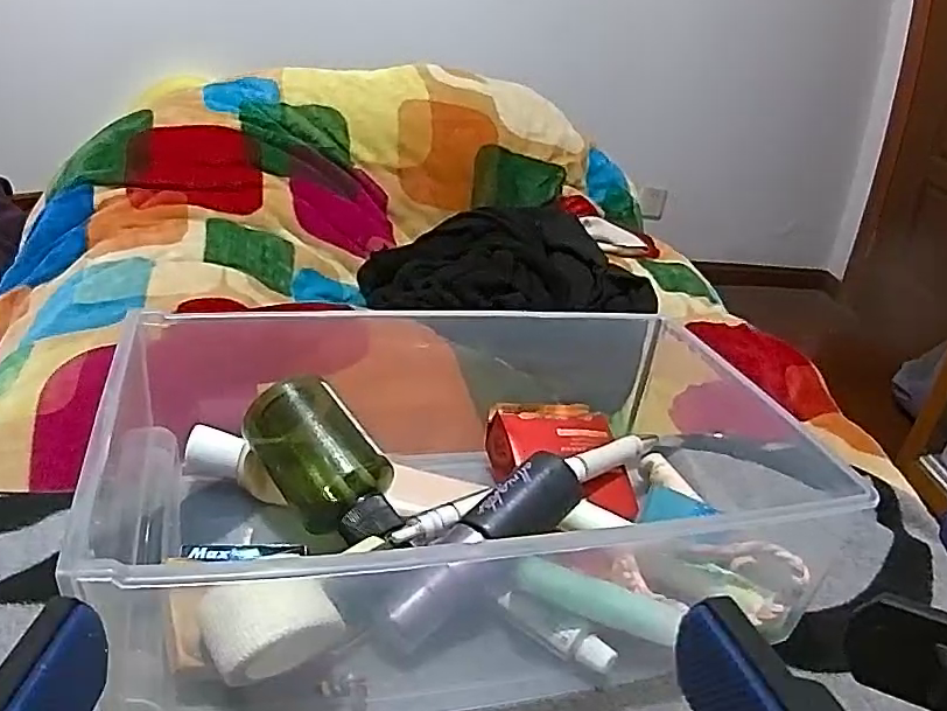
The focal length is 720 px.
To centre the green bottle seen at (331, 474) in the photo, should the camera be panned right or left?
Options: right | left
left
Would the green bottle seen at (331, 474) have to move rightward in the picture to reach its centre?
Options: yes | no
yes
